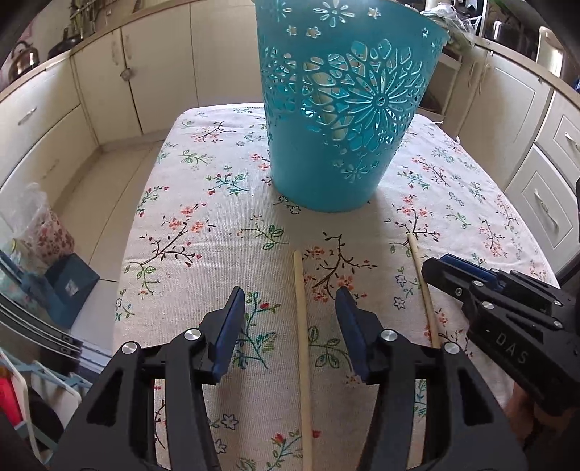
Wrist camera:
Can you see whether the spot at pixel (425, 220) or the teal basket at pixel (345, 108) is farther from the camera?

spot at pixel (425, 220)

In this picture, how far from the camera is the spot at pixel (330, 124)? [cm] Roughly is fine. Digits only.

12

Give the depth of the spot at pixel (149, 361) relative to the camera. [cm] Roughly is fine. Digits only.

6

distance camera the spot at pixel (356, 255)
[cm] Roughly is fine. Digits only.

16

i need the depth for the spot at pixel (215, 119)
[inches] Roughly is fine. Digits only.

11

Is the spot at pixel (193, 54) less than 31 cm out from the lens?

No.

